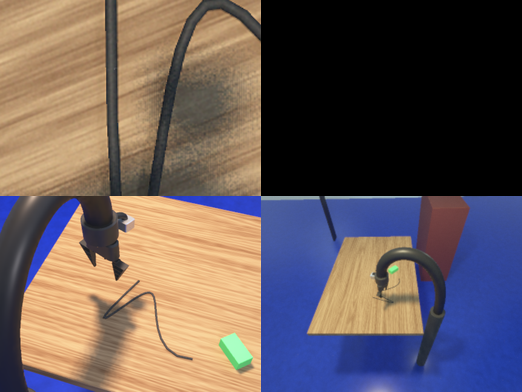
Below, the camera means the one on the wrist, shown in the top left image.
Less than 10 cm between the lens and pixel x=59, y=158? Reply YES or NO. NO
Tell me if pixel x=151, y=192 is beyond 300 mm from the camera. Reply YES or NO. NO
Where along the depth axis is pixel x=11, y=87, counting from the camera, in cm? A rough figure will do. 20 cm
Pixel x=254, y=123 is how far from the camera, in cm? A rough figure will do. 21 cm
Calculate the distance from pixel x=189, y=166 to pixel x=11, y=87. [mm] 92 mm
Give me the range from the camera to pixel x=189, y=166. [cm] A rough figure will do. 21 cm
